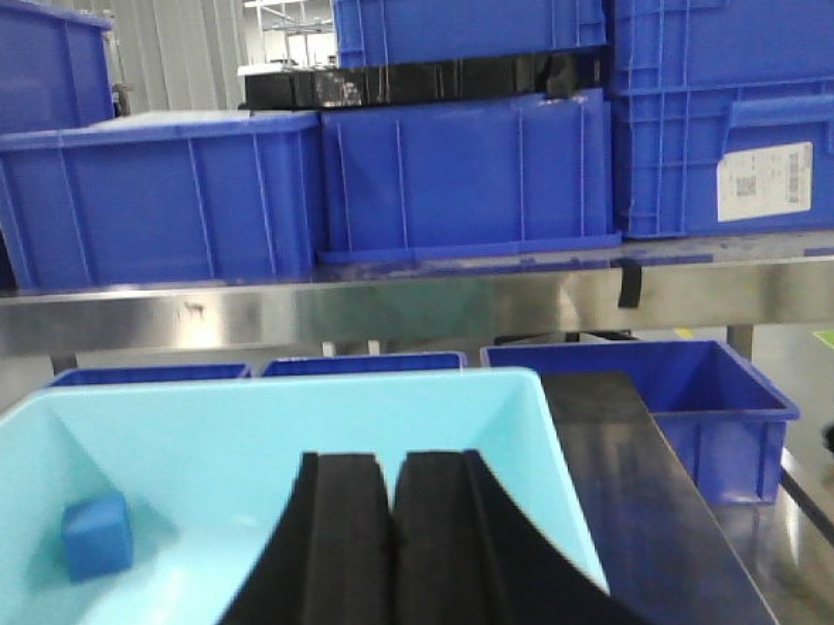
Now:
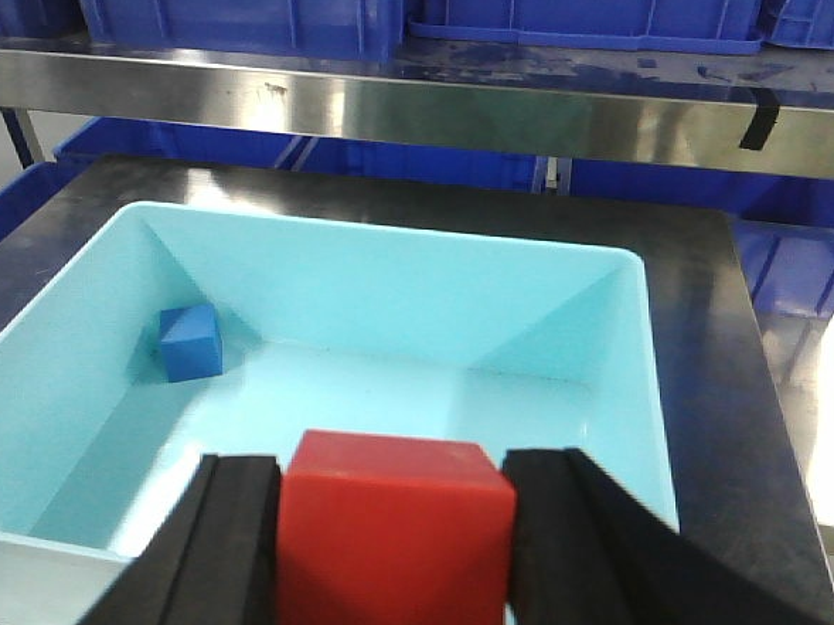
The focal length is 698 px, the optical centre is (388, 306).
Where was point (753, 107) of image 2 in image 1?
[619, 270]
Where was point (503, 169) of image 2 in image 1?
hidden
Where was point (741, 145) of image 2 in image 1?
[619, 305]
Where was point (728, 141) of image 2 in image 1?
[608, 302]
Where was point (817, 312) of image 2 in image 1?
[760, 497]
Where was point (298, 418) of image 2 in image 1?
[215, 600]
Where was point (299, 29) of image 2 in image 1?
[217, 264]
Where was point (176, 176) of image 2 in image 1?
hidden
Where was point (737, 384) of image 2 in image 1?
[667, 507]
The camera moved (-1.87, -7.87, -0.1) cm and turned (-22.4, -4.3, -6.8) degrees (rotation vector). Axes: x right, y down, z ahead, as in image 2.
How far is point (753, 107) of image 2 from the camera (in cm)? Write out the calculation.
In image 1: (619, 270)
Lens distortion: small
Without the rotation = (619, 270) rotated by (22.4, 4.3, 6.8) degrees = (726, 7)
Parallax in y = 7 - 107 = -100 px
Pixels from centre = 7 - 306 = -299 px
Depth = (focal length · move down - pixels from centre · move ahead) / parallax = (698 · (-7.87) - (-299) · (-0.1)) / (-100) = (-5493.26 - 29.9) / (-100) = -5523.16 / (-100) = 55.2 cm
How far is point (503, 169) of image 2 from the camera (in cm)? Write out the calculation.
In image 1: hidden, so can't triangulate
Depth ≈ 134.7 cm
